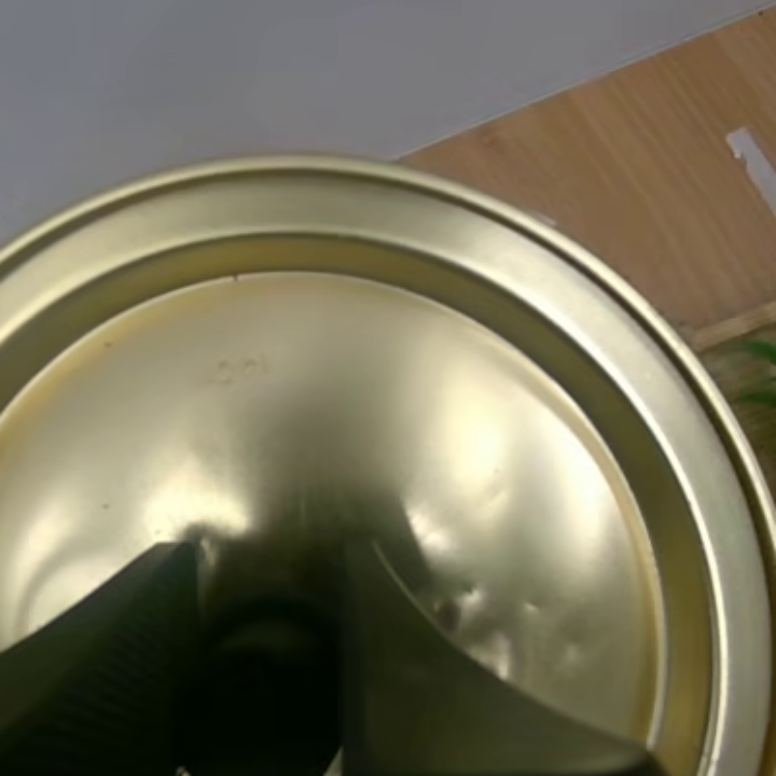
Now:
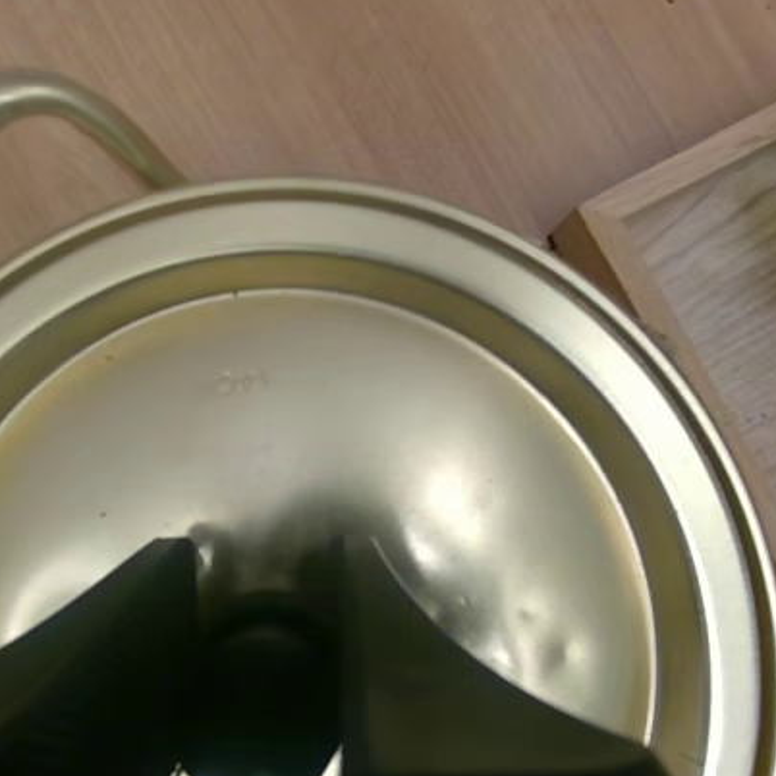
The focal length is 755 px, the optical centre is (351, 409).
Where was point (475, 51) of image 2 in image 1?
hidden
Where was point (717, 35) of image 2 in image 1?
[689, 282]
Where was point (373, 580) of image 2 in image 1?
on the gripper
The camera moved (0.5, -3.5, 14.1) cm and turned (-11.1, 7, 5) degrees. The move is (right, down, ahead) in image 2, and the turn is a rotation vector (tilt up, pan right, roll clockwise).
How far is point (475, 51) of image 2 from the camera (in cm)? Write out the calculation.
Same point in image 1: hidden, so can't triangulate
Depth ≈ 21.3 cm
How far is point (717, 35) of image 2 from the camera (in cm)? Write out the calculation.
Same point in image 1: (689, 282)
Lens distortion: small
Corrected for the turn = (689, 282) rotated by (11.1, -7, -5) degrees = (580, 108)
Parallax in x = 580 − 717 = -137 px
Pixels from centre = 580 − 351 = 229 px
Depth = (focal length × move right − pixels from centre × move ahead) / parallax = (755 × 0.5 − 229 × 14.1) / (-137) = (377.5 − 3228.9) / (-137) = -2851.4 / (-137) = 20.8 cm
